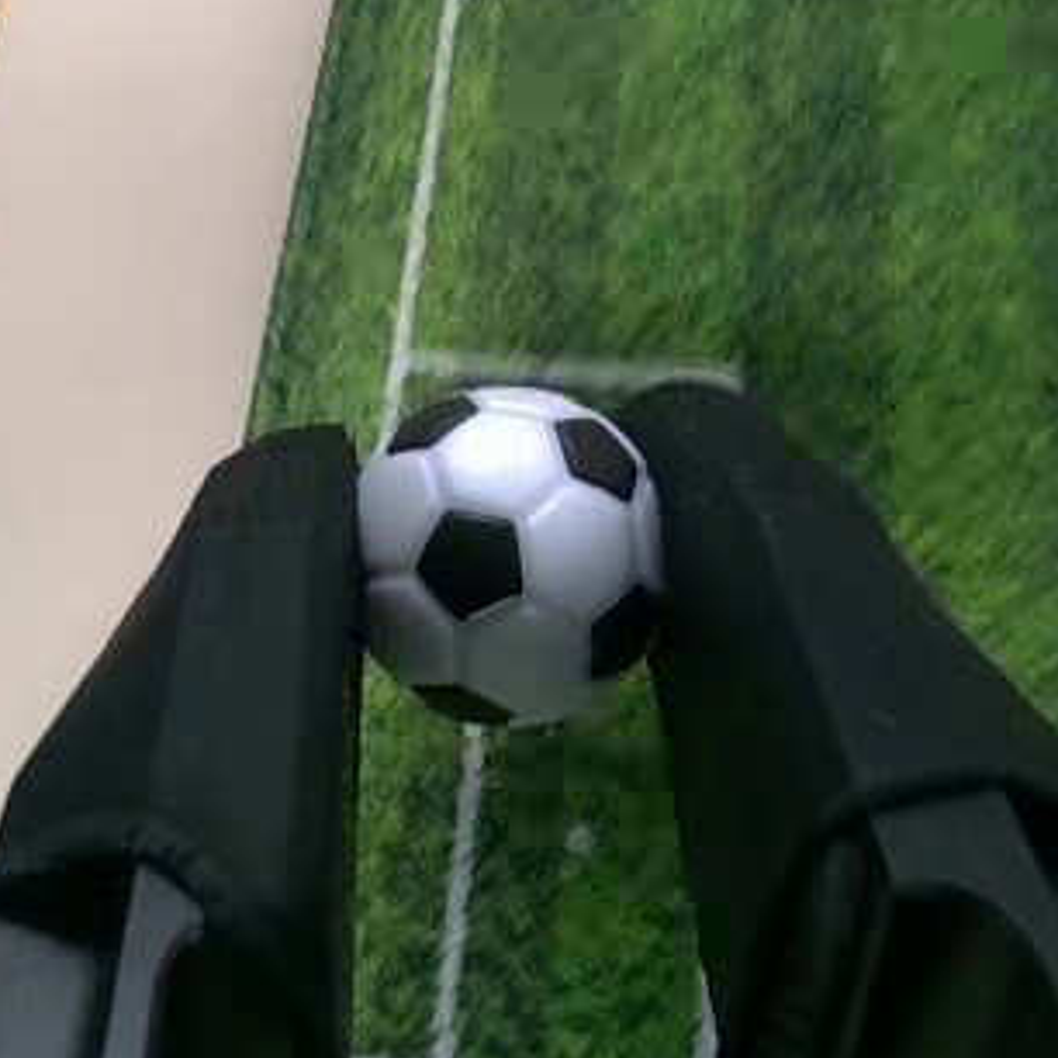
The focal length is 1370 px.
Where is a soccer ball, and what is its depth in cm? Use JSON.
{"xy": [509, 506], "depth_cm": 8.4}
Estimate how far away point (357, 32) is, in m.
0.15
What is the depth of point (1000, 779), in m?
0.06
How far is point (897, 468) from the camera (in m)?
0.12
